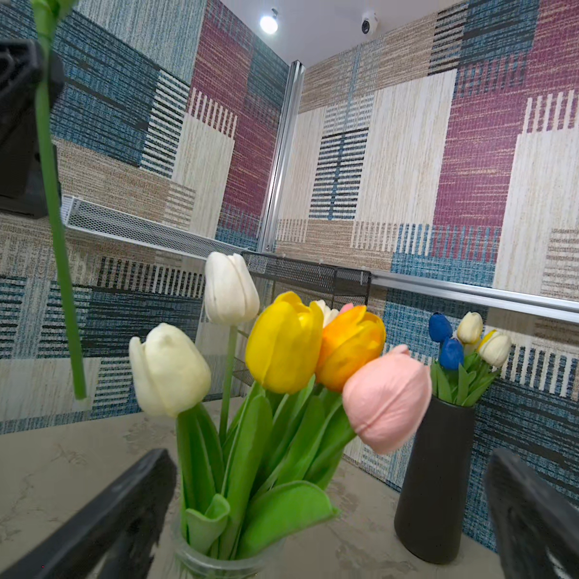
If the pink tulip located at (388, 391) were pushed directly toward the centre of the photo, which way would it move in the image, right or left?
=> left
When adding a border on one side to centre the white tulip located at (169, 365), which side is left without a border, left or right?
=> right
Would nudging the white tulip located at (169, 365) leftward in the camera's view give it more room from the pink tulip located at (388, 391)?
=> yes
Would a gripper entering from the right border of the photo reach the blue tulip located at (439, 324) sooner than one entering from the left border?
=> yes
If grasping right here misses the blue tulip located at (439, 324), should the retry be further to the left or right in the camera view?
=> right
